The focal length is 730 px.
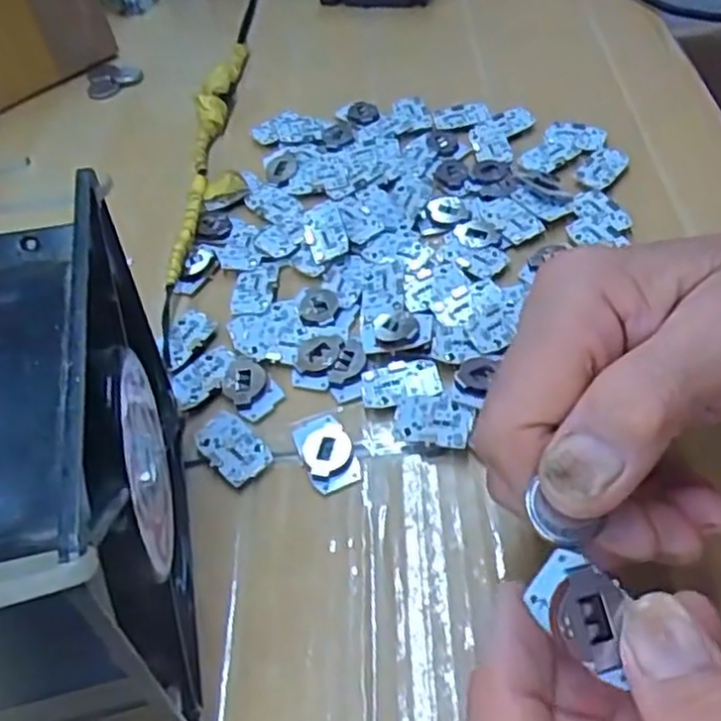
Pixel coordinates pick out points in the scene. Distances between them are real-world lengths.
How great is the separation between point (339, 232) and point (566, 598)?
198 millimetres

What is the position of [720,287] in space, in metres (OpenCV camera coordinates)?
(0.090, -0.018, 0.178)

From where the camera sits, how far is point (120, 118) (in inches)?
17.68

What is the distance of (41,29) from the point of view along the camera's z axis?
0.428 m

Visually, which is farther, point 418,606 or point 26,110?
point 26,110

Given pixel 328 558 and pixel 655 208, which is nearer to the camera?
pixel 328 558

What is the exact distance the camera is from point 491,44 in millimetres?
447

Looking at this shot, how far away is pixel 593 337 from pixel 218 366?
160mm

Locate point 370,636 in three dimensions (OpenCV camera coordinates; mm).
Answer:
(3, 83, 231)

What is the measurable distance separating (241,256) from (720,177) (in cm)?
25.1

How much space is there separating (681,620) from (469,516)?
0.318 feet

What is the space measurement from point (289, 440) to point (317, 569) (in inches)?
2.07

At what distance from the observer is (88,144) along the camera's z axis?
449 millimetres

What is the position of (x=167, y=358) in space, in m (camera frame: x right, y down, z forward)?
(-0.078, -0.001, 0.304)

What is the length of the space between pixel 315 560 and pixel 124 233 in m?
0.308

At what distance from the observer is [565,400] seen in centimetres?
18.2

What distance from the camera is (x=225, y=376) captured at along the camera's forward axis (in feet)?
0.955

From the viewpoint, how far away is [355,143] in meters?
0.376

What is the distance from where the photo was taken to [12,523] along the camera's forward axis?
0.148 m

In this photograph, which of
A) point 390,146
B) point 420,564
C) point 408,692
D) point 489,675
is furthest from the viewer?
point 390,146

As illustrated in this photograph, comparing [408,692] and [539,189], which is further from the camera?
[539,189]

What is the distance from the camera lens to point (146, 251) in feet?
1.598

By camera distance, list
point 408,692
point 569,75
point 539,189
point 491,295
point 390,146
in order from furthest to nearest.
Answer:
point 569,75
point 390,146
point 539,189
point 491,295
point 408,692
